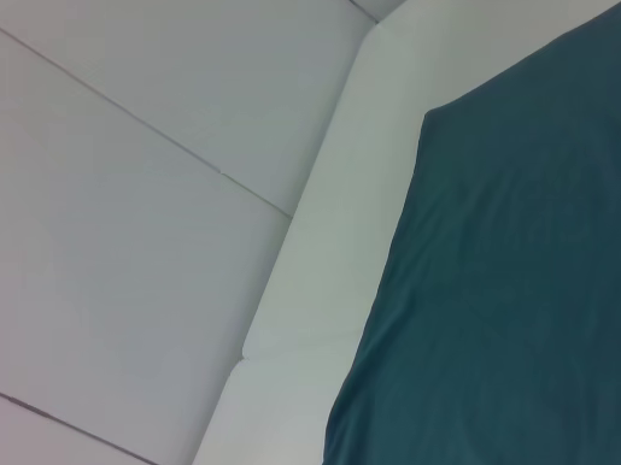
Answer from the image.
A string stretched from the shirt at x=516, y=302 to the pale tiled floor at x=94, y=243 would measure 0.544m.
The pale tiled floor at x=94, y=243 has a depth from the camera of 0.889m.
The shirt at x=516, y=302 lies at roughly 0.536m from the camera.
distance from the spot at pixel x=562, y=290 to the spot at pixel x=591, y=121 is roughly 0.155m
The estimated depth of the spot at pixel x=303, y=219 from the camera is 0.996m.
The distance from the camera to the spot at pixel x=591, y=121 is 0.578m.
